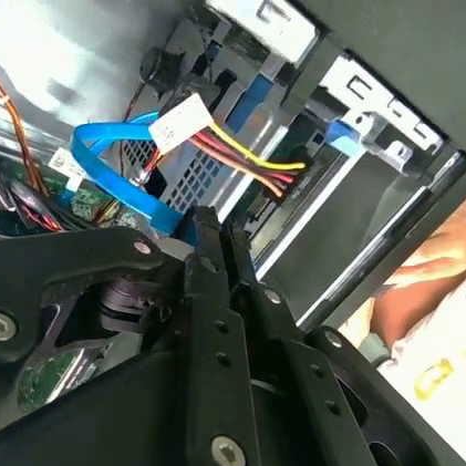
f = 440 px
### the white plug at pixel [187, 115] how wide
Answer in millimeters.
Just about 13 mm.

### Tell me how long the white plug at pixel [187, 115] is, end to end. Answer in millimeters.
Approximately 24 mm.

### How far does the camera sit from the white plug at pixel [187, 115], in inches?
It's roughly 6.8 in from the lens.

